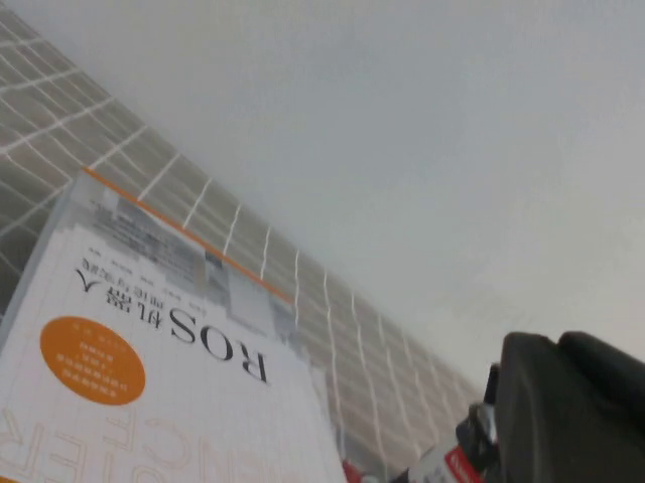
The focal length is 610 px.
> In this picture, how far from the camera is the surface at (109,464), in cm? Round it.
about 23 cm
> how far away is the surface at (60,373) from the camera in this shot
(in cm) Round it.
about 25 cm
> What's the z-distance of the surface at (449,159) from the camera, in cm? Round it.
about 76 cm
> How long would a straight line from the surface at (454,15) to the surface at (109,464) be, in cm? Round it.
about 62 cm
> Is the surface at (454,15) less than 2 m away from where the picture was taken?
yes
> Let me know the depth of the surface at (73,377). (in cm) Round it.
about 26 cm
